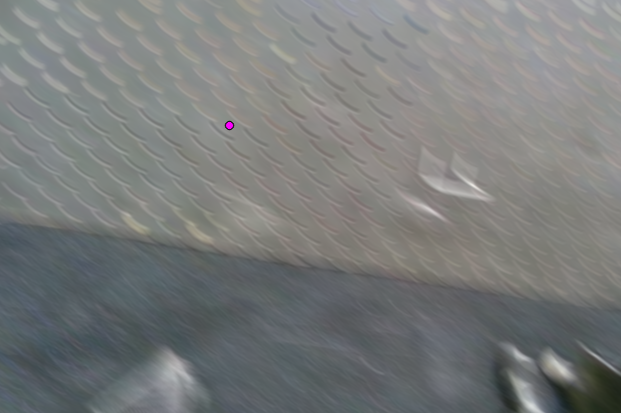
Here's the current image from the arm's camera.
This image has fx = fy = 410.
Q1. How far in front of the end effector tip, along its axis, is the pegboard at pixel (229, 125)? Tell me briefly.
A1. Approximately 0.236 m.

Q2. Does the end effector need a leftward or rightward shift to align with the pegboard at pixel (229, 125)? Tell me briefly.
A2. Left, as far as I can tell.

